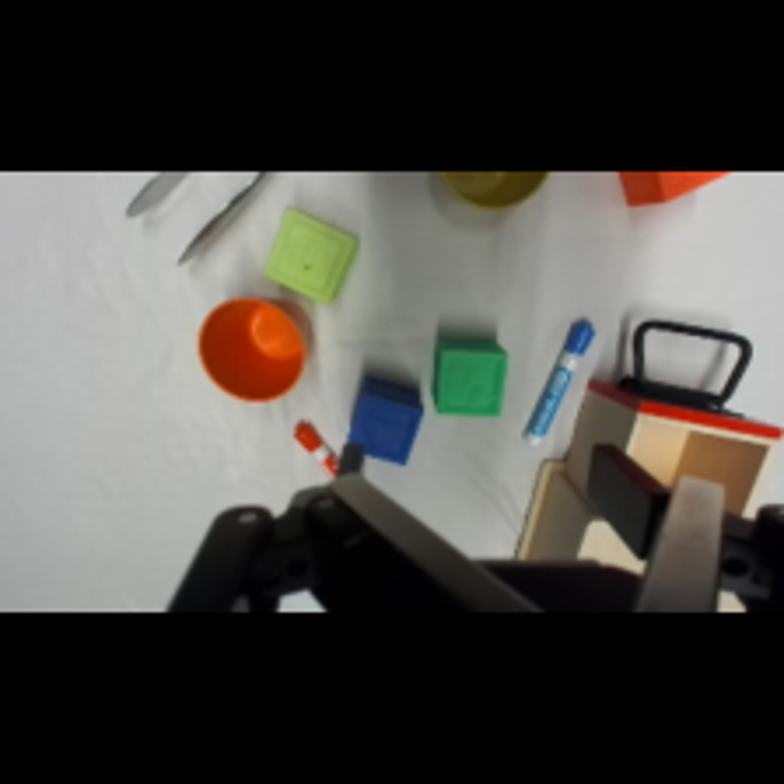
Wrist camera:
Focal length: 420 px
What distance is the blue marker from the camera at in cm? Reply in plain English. The z-distance from the camera to the blue marker is 37.6cm.
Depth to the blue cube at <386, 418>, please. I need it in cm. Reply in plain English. In this image, the depth of the blue cube at <386, 418> is roughly 36.6cm.
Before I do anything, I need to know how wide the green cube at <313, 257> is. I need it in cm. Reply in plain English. In reality, the green cube at <313, 257> is 5.5cm wide.
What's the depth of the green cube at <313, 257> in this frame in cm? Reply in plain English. The camera is separated from the green cube at <313, 257> by 32.5cm.
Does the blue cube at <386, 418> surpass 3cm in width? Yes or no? Yes.
